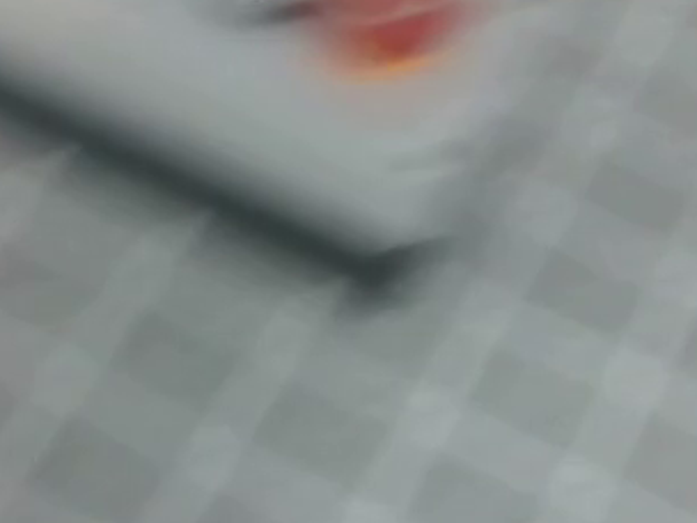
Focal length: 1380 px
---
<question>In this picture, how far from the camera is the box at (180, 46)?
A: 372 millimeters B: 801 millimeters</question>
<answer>A</answer>
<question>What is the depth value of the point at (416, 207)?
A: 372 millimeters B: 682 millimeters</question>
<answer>A</answer>
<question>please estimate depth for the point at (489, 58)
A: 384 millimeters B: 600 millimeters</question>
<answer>A</answer>
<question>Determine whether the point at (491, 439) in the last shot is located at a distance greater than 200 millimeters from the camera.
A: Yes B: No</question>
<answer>A</answer>
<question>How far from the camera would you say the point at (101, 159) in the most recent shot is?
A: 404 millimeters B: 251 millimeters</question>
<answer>A</answer>
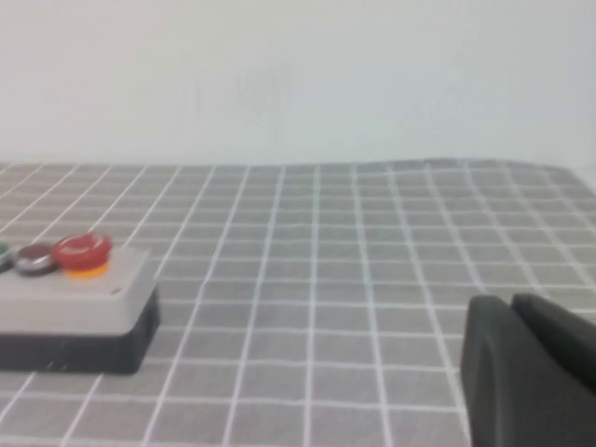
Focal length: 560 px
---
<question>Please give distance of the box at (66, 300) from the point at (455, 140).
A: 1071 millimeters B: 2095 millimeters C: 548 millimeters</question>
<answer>C</answer>
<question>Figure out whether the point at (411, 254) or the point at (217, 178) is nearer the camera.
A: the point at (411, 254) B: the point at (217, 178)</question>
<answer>A</answer>
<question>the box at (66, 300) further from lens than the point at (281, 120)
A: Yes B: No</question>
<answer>B</answer>
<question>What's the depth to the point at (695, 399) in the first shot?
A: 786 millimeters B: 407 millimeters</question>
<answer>B</answer>
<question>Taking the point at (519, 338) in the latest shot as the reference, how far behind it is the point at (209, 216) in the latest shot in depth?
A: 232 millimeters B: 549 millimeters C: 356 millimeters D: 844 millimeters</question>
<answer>B</answer>
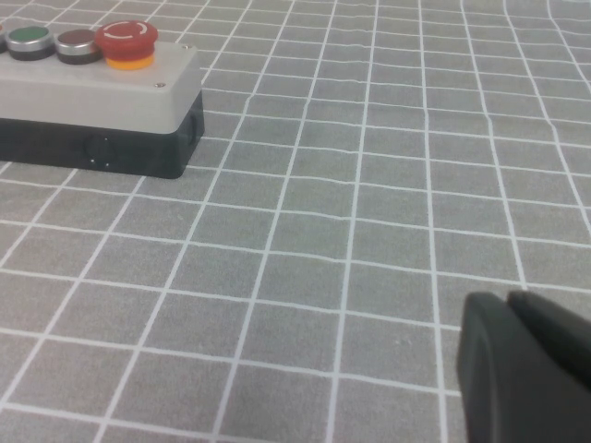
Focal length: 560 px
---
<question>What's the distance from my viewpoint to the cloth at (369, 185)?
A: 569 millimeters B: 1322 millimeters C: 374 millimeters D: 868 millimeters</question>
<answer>C</answer>
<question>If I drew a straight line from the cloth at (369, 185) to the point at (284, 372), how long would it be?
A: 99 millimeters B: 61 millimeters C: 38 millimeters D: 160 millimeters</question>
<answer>D</answer>
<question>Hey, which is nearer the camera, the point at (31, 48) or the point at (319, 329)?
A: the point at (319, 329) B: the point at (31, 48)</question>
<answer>A</answer>
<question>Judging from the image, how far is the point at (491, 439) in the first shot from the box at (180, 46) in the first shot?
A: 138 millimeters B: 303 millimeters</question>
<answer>A</answer>
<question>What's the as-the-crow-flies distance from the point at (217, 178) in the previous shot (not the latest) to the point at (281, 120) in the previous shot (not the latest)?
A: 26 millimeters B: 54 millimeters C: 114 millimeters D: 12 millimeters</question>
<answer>C</answer>
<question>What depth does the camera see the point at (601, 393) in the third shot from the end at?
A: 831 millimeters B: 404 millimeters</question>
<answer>B</answer>
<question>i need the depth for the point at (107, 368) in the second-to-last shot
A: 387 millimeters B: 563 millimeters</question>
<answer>A</answer>
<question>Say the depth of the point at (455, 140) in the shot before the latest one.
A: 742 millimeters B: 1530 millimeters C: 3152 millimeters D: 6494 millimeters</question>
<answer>A</answer>
